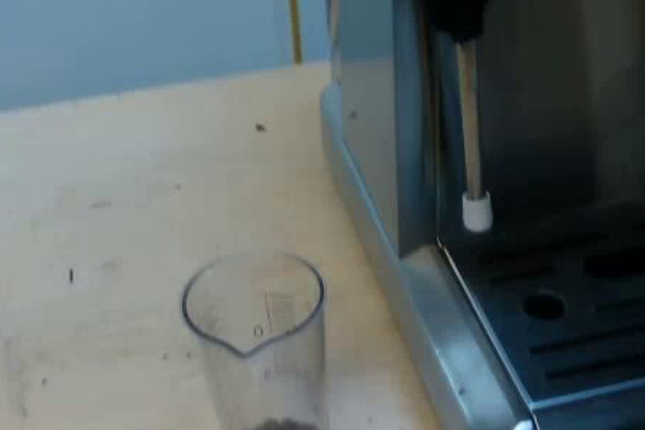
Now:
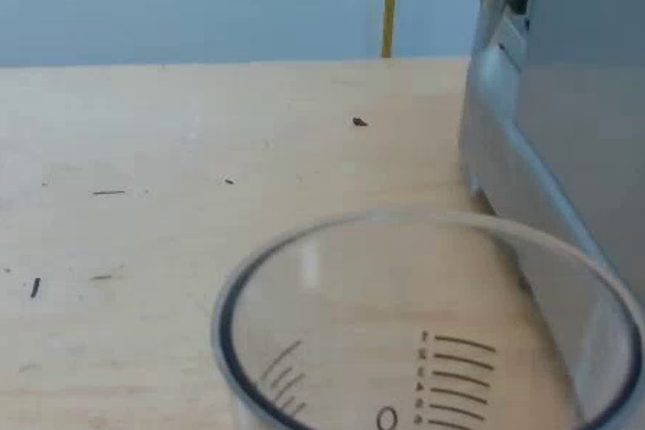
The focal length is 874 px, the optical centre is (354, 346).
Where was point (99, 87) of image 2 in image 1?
[77, 121]
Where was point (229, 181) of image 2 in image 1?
[177, 187]
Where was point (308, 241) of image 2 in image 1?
[210, 271]
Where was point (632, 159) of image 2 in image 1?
[385, 181]
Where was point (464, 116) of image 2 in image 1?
[323, 129]
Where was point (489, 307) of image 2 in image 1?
[285, 285]
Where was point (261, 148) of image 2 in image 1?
[196, 158]
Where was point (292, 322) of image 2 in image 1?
[208, 302]
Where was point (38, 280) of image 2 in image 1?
[71, 270]
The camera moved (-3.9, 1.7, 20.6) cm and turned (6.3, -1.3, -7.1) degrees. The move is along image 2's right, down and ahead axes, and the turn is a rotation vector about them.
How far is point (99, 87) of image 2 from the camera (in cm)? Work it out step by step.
Same point in image 1: (77, 121)
Lens distortion: small
Without the rotation = (77, 121) rotated by (-6.3, 1.3, 7.1) degrees = (128, 192)
Disparity in y = 192 - 87 = 105 px
Pixels from centre = 192 - 346 = -154 px
Depth = (focal length * move down - pixels from centre * move ahead) / disparity = (874 * 1.7 - (-154) * 20.6) / 105 = (1485.8 - (-3172.4)) / 105 = 4658.2 / 105 = 44.4 cm
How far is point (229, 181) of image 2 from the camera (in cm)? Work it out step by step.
Same point in image 1: (177, 187)
Lens distortion: small
Without the rotation = (177, 187) rotated by (-6.3, 1.3, 7.1) degrees = (215, 266)
Disparity in y = 266 - 181 = 85 px
Pixels from centre = 266 - 346 = -80 px
Depth = (focal length * move down - pixels from centre * move ahead) / disparity = (874 * 1.7 - (-80) * 20.6) / 85 = (1485.8 - (-1648)) / 85 = 3133.8 / 85 = 36.9 cm
